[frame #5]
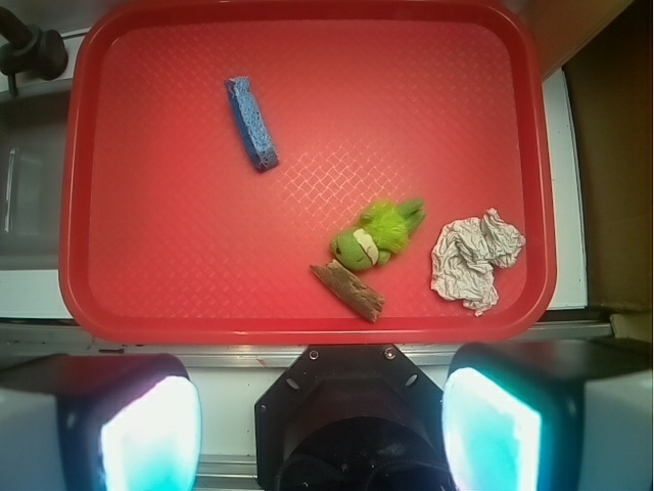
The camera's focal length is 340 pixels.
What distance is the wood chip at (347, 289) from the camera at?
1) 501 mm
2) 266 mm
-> 2
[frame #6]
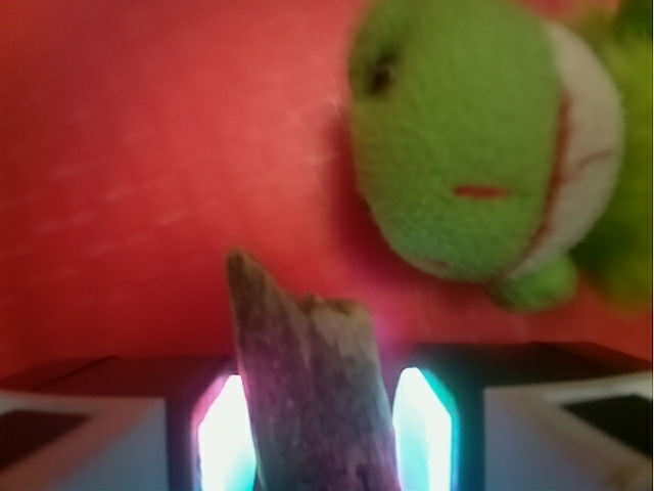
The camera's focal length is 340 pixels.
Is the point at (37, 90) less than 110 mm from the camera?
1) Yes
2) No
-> 1
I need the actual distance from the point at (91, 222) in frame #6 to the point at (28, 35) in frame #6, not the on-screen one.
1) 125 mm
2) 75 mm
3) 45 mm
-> 3
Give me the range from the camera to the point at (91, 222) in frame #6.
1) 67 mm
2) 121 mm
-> 1
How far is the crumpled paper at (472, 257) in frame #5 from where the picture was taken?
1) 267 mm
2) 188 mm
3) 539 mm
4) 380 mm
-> 1
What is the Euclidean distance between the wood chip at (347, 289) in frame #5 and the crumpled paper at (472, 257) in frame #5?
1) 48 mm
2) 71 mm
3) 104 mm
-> 3
